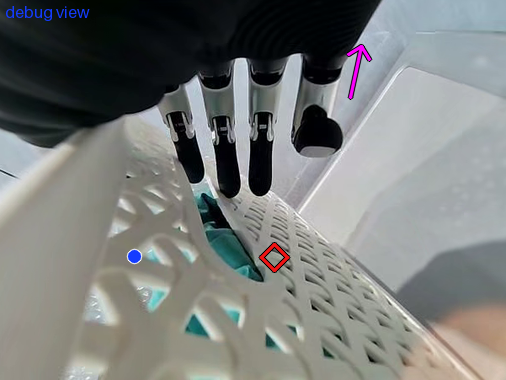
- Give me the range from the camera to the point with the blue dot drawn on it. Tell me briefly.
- 67 millimeters.
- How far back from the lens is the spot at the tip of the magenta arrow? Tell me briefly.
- Looks like 373 millimeters.
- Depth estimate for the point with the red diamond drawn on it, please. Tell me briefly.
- Roughly 115 millimeters from the viewpoint.
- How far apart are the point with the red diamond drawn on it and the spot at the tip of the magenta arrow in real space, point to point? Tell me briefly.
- Around 362 millimeters, point to point.
